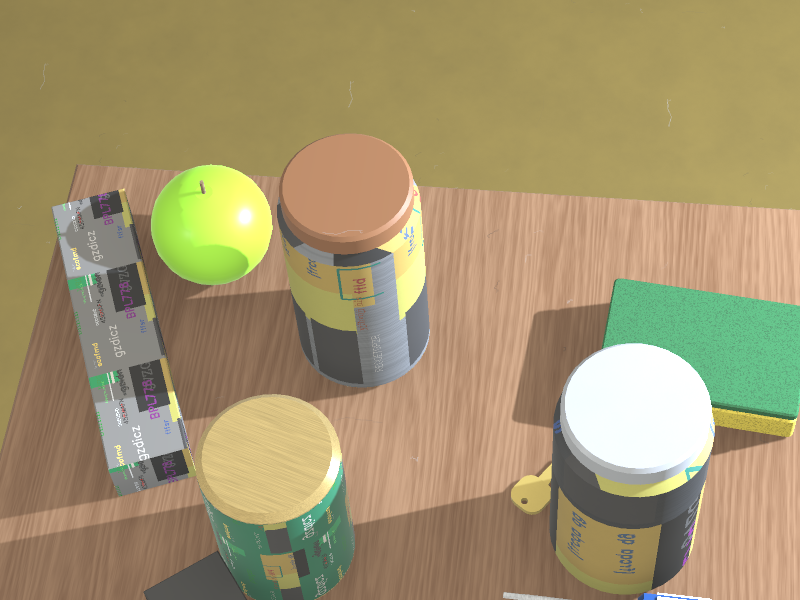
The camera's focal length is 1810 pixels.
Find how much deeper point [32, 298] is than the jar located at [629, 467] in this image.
1.18 m
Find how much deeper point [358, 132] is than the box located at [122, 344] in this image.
1.10 m
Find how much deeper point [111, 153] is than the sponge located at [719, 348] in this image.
1.12 m
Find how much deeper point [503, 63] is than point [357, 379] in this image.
1.15 m
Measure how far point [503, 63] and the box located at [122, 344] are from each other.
1.22 m
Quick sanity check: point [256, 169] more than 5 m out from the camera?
no
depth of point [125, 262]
1.07 m
